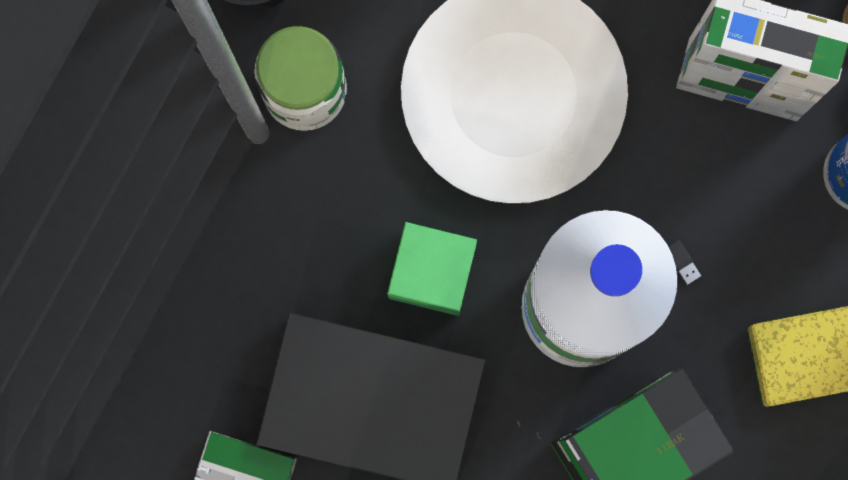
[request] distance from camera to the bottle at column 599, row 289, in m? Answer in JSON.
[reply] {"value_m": 1.33}
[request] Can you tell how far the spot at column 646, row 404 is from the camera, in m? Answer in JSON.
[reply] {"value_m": 1.45}
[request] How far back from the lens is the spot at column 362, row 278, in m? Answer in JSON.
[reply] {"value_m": 1.64}
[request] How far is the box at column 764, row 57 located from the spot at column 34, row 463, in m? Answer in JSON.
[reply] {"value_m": 0.55}
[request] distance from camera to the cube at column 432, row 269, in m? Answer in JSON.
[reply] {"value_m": 1.58}
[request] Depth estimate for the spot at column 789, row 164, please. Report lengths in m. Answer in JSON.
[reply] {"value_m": 1.64}
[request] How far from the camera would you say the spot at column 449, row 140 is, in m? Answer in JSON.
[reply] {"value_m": 1.64}
